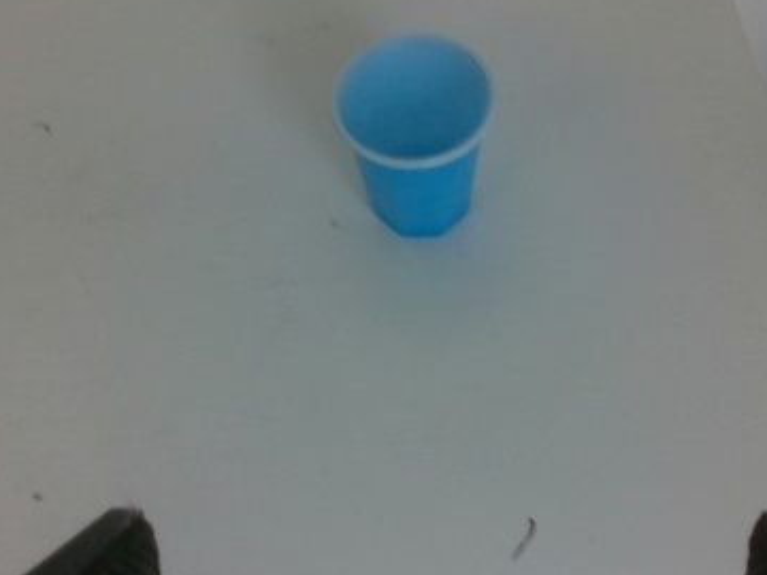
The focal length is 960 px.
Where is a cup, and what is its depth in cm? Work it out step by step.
Position in the image: (412, 88)
Edge pixels: (413, 35), (413, 235)
Span in the image = 235 - 35 = 200 px
Actual span ≈ 9.2 cm
Depth = focal length × actual span / span in the image = 960 × 9.2 / 200 = 44.2 cm
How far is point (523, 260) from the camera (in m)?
0.461
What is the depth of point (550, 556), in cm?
39.4
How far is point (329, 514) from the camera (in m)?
0.410
